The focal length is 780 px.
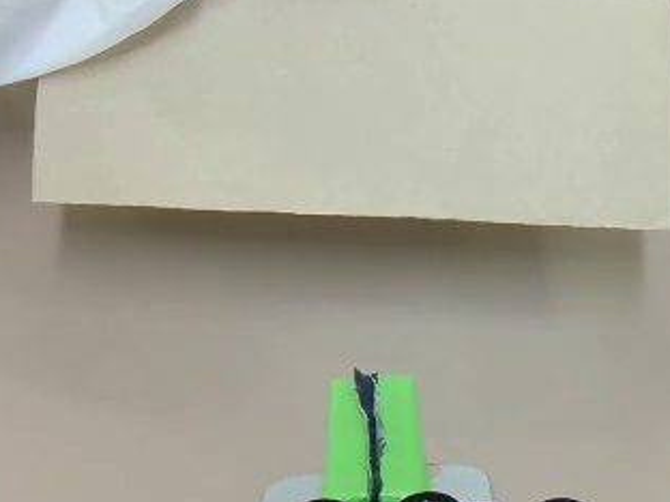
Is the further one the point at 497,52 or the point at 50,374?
the point at 50,374

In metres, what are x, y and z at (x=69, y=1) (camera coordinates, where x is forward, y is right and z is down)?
(0.345, -0.127, -0.119)

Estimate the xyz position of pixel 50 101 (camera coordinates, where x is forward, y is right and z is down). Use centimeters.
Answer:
(38.7, -15.0, -7.8)

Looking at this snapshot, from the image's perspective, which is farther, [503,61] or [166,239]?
[166,239]

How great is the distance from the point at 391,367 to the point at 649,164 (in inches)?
6.98

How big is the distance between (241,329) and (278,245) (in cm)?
5.3

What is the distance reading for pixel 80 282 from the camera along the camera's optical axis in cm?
45.0

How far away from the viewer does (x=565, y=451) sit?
41.2 cm

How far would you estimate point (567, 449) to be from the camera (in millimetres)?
412

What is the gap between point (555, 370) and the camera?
42.3 centimetres

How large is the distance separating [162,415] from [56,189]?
0.139m

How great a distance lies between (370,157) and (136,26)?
0.134 meters

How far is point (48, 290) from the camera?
17.68 inches

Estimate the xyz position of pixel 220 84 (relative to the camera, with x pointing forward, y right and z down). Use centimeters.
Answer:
(38.0, -5.7, -8.3)

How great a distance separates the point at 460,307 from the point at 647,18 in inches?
7.42

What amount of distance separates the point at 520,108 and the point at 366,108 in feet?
0.250

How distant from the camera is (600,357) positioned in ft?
1.389

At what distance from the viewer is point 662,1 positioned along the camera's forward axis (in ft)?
1.206

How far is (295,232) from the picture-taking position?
0.451 metres

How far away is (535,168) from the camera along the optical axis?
0.369 meters
